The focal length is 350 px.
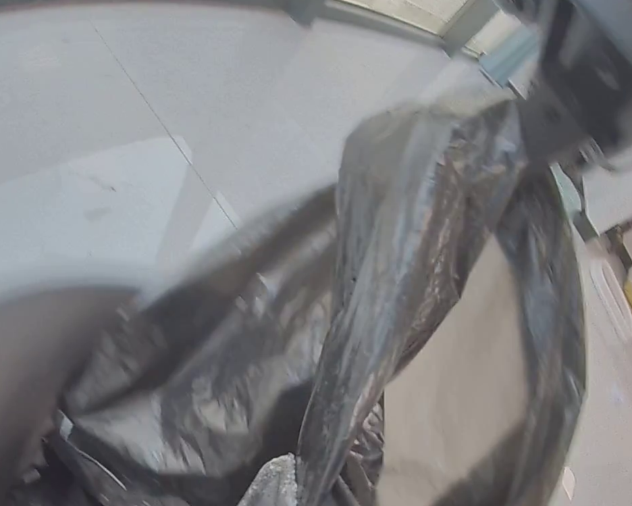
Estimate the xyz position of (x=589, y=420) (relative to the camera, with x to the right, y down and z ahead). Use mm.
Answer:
(835, 478, 836)

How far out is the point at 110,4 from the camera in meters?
0.595

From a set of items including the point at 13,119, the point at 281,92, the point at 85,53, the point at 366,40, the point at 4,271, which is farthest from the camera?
the point at 366,40

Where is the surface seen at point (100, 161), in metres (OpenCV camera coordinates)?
(-0.285, -0.129, 0.417)

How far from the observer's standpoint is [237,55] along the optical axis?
71.6 cm

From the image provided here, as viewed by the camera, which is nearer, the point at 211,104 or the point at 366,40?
the point at 211,104

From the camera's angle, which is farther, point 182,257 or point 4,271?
point 182,257

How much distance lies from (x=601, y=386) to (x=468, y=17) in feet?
6.703

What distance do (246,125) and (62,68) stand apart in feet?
1.082

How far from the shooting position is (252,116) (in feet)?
2.066

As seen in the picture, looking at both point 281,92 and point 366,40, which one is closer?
point 281,92

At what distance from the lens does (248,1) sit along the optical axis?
87.7 centimetres

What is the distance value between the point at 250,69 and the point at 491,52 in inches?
98.91

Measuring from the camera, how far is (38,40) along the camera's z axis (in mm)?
454

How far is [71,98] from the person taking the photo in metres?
0.438

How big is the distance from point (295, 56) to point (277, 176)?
468 millimetres

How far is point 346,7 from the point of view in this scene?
118.5cm

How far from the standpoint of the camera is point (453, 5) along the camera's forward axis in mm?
1724

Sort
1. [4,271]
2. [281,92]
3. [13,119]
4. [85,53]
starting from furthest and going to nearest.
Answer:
[281,92], [85,53], [13,119], [4,271]

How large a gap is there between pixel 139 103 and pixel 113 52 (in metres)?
0.150

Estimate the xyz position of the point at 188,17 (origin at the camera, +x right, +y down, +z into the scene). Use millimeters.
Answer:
(-282, -552, 707)

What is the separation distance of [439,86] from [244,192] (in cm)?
129.1

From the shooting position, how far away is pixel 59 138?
0.397 m
